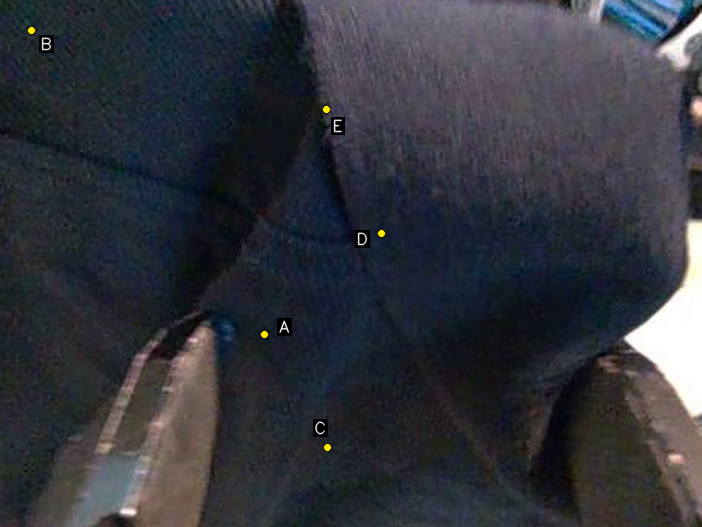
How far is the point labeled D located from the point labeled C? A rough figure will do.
50 millimeters
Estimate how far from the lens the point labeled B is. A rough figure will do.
86 millimeters
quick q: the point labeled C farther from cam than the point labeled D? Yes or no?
yes
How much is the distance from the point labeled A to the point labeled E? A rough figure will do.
38 millimeters
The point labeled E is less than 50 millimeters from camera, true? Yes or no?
no
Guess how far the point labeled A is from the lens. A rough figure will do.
99 millimeters
